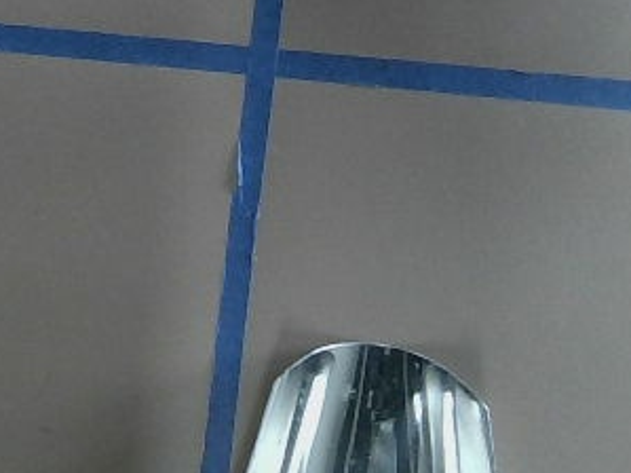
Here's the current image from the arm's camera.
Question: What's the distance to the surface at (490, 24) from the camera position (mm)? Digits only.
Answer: 345

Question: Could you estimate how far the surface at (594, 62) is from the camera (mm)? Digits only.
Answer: 347

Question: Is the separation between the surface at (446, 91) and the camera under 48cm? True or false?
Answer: true

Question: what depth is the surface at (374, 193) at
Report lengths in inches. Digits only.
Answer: 13.5

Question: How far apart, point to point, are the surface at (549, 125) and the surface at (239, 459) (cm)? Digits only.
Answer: 15.7

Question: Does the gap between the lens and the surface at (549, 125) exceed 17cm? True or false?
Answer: true

